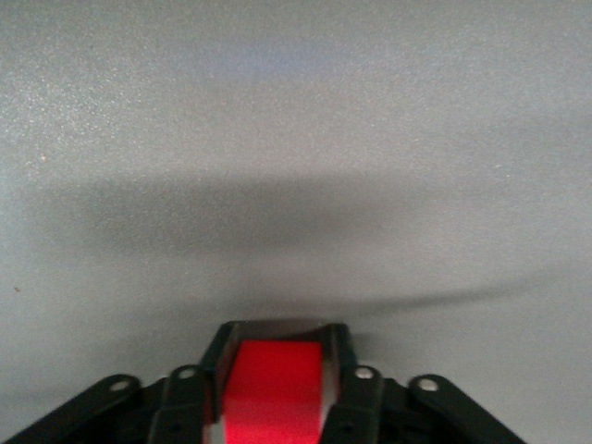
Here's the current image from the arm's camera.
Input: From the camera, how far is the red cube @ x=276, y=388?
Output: 127 millimetres
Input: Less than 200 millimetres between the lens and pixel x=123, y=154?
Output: yep
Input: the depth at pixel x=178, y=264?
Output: 146 millimetres
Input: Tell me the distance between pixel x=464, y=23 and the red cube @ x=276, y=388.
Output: 143 millimetres
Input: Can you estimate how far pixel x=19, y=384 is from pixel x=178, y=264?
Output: 99 millimetres
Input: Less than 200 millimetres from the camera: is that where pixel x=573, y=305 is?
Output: yep
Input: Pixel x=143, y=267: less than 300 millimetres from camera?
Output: yep
